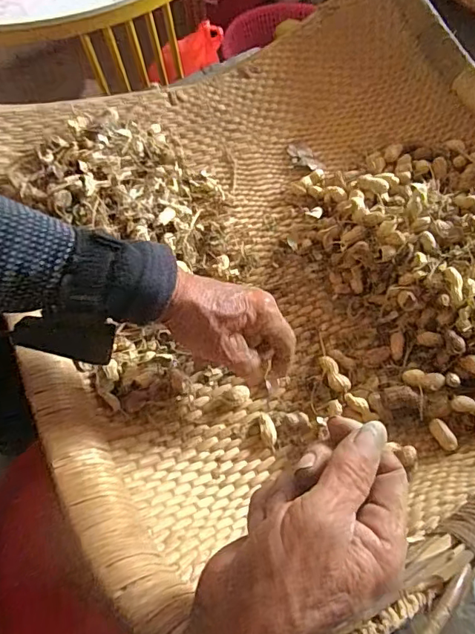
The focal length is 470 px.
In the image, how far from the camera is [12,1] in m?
0.58

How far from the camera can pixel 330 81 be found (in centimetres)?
62.4

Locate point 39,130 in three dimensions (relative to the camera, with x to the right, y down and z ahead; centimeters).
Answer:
(-23.8, -23.6, 59.6)

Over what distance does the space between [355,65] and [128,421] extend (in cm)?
55.2

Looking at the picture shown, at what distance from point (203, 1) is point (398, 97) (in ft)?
2.40

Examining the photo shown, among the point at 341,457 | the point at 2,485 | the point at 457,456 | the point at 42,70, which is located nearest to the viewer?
the point at 341,457

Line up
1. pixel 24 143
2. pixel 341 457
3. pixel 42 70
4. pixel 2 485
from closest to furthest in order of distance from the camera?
pixel 341 457, pixel 24 143, pixel 2 485, pixel 42 70

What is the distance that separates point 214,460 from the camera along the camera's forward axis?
44.8cm

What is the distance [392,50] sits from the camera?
23.94 inches

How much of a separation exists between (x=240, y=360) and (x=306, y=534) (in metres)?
0.19

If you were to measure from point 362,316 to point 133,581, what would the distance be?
31.5 centimetres

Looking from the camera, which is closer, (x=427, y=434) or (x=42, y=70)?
(x=427, y=434)

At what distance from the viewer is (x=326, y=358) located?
1.553 ft

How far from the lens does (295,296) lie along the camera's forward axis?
523mm

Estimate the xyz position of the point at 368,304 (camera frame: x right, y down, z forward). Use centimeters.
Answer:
(14.6, -1.7, 49.6)

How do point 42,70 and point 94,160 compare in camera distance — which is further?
point 42,70

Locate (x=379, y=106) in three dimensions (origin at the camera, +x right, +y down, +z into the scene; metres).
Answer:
(0.203, -0.298, 0.609)

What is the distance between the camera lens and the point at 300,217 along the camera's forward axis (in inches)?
22.05

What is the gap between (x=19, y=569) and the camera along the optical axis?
72.9 cm

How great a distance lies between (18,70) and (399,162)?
102.1 centimetres

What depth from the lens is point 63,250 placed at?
34.1cm

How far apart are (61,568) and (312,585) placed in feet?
2.04

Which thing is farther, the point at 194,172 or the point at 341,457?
the point at 194,172
